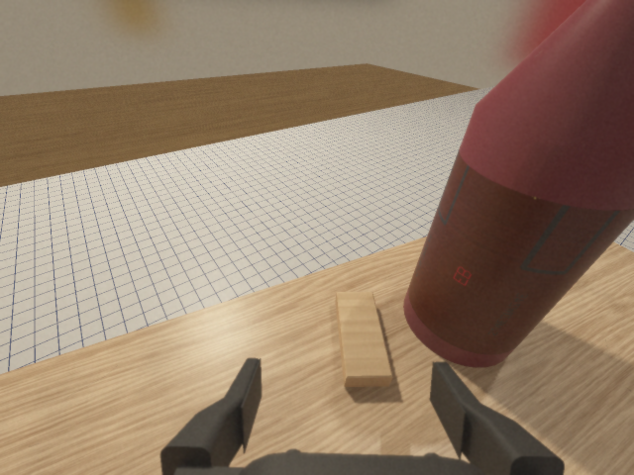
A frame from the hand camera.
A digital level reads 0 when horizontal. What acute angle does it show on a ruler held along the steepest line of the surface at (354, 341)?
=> 0°
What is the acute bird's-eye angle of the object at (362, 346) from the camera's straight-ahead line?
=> 4°
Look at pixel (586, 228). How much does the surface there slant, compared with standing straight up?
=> 0°
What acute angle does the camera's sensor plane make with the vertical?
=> 39°
